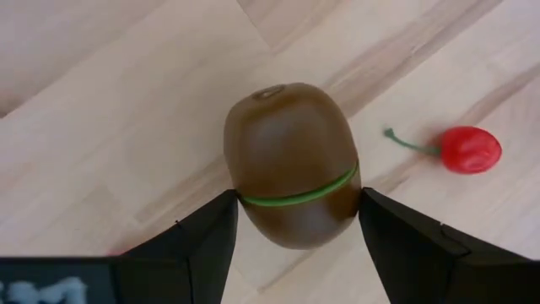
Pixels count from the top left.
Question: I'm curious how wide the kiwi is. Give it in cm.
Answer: 4.9 cm

